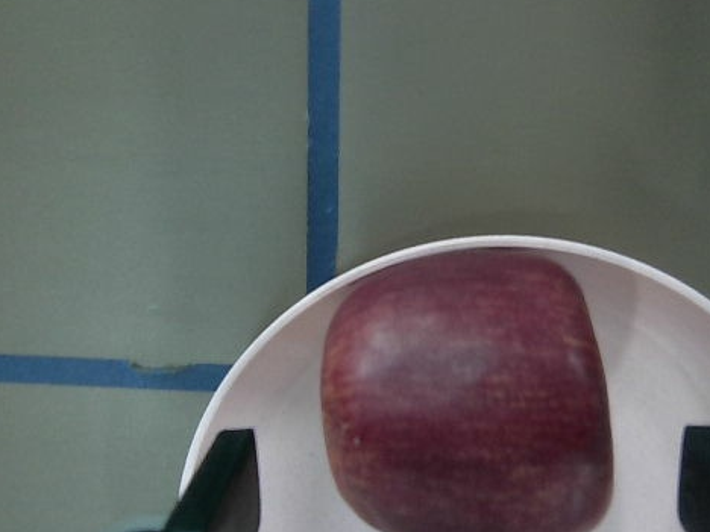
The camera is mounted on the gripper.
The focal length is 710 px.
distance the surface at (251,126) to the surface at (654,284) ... 12.8 cm
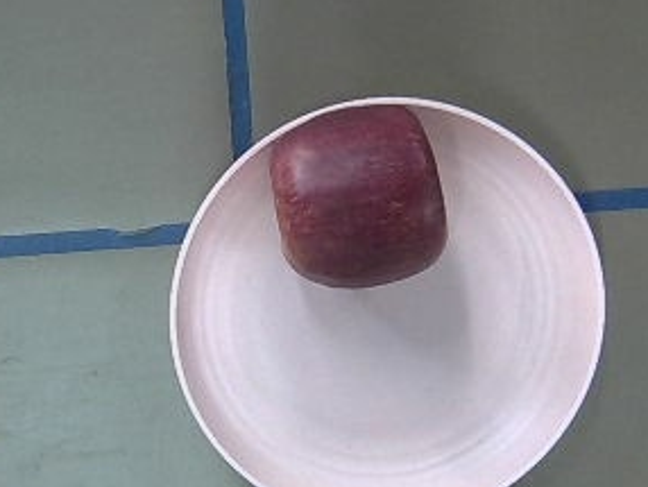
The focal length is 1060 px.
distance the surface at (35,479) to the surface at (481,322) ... 22.8 cm
